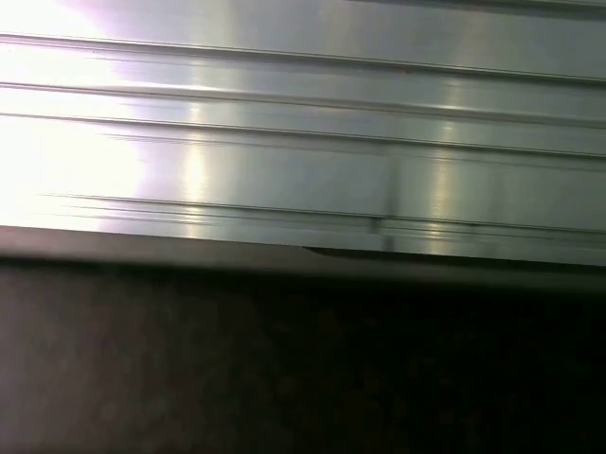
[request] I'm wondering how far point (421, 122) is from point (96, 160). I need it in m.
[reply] 0.175
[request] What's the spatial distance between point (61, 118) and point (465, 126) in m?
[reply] 0.214
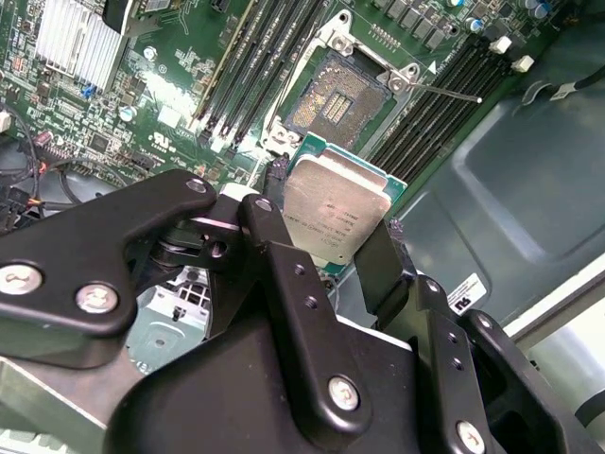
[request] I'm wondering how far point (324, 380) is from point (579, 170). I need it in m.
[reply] 0.185
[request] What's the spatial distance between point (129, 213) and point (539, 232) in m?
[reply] 0.186
